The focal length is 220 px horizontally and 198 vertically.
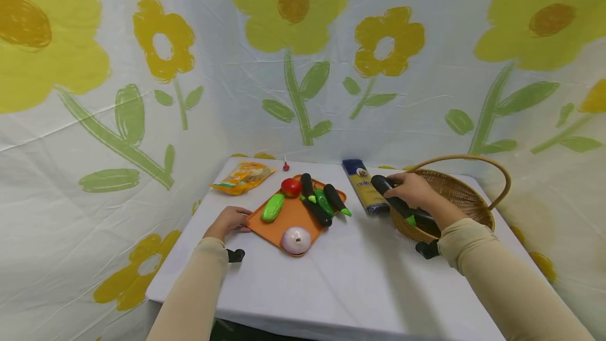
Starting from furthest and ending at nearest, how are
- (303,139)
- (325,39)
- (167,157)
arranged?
(303,139), (167,157), (325,39)

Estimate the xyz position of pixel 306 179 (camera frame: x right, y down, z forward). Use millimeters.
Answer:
(16, 36, 800)

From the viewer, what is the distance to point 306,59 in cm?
63.5

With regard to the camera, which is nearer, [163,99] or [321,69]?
[163,99]

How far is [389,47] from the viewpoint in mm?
602

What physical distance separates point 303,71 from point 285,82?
6.6 cm

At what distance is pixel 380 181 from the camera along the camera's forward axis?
0.587m

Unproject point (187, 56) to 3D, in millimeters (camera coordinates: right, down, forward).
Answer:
(-316, -348, 612)

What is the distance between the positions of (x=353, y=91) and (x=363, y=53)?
11.7cm

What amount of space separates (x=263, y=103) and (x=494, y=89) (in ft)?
2.292

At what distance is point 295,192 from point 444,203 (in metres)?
0.450

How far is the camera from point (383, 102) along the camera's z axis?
28.26 inches

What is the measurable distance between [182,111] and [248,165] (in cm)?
30.4

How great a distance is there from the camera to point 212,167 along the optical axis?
87.5 cm

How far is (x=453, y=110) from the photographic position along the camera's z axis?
28.37 inches

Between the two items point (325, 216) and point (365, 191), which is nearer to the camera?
point (325, 216)

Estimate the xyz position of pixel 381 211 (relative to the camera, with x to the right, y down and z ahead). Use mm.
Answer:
(255, 146, 711)

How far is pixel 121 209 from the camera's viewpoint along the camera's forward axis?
1.741 feet

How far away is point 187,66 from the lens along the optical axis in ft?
2.035

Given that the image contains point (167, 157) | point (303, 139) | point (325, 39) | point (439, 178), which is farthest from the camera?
point (303, 139)

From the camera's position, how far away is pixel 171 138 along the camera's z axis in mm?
638

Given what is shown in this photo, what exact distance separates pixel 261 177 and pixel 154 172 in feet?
1.104

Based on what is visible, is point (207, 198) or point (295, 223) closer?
point (295, 223)
